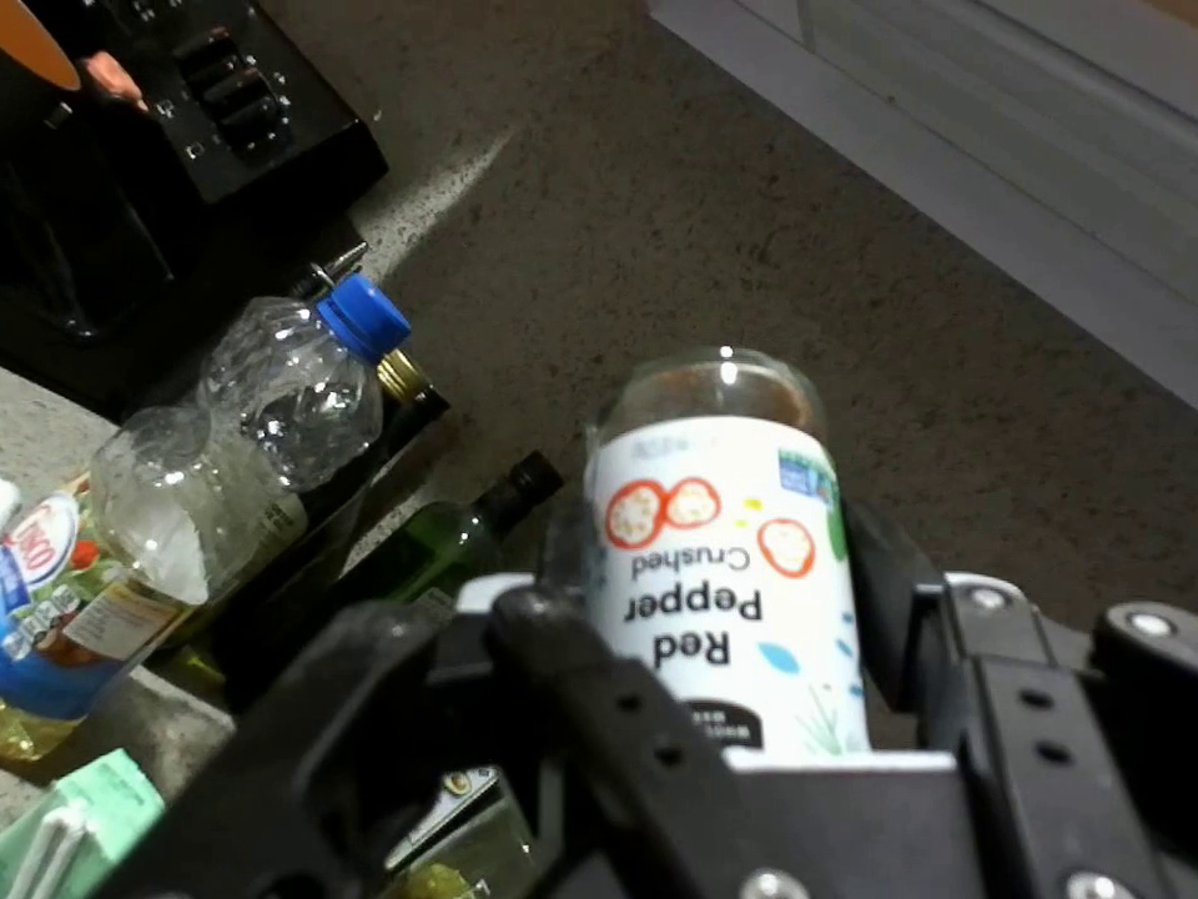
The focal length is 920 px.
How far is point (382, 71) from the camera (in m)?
0.940
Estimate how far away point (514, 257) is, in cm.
79.5
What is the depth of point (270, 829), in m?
0.084
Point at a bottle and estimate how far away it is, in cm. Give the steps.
Location: (135, 545)
Opposite edges: (105, 444), (235, 583)
Span in pixels = √((235 - 105)² + (583 - 444)²) = 190 px
Actual span ≈ 9.4 cm
Distance = focal length · actual span / span in pixels = 920 · 9.4 / 190 = 45.5 cm
